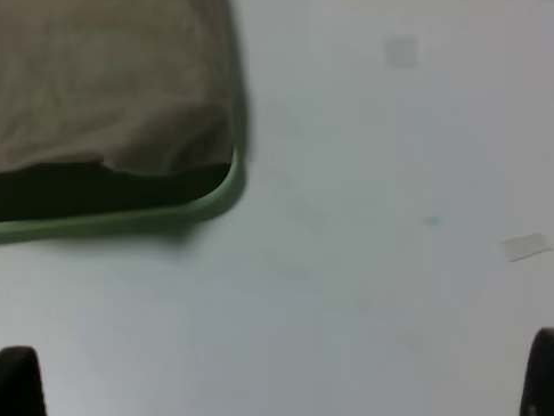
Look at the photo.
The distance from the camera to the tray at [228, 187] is 40.3 cm.
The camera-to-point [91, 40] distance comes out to 37.7 cm.
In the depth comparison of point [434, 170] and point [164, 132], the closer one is point [164, 132].
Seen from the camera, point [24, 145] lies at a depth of 33.7 cm.
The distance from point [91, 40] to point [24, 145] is 7.6 cm.
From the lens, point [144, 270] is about 37.9 cm away.
